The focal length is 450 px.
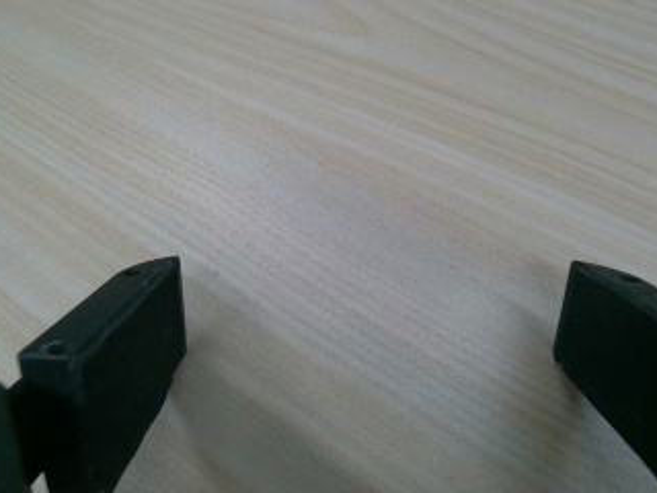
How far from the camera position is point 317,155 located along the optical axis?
129 millimetres

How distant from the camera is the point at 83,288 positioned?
0.109 meters

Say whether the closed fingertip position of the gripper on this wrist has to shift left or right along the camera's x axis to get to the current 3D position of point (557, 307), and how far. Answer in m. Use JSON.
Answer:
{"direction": "right", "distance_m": 0.047}

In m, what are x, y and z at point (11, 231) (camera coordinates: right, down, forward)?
(-0.084, -0.004, 0.116)

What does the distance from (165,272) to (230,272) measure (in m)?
0.037

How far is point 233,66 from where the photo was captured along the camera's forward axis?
0.146 metres

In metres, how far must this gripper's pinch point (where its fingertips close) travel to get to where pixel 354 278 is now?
0.003

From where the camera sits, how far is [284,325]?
105 millimetres

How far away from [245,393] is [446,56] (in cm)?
12.2

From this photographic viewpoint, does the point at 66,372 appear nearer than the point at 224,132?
Yes

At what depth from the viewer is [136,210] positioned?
119 mm

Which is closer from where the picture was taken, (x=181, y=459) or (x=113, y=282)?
(x=113, y=282)

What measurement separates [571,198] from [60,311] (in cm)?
13.5

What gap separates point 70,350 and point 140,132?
3.79 inches

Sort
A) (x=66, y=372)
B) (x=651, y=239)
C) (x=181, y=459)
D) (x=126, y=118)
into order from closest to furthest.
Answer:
(x=66, y=372) → (x=181, y=459) → (x=651, y=239) → (x=126, y=118)

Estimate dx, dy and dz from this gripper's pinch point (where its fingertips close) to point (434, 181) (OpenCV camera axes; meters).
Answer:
(0.021, -0.024, 0.012)

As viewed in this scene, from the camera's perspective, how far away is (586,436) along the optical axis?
9.4 cm

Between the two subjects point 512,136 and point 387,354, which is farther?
point 512,136

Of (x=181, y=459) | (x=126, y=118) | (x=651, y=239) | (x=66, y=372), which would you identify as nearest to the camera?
(x=66, y=372)

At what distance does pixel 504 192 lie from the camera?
0.401 ft

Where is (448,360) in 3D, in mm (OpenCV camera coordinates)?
(27, 26, 101)

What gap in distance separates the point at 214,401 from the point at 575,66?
0.149 metres

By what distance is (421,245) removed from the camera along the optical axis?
0.376 feet

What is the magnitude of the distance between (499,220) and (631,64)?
81 mm

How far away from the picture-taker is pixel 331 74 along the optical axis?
0.472ft

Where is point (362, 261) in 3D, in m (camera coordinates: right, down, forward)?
(0.009, 0.004, 0.113)

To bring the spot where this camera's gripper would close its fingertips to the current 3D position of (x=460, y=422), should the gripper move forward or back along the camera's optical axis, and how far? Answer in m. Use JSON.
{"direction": "back", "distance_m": 0.018}
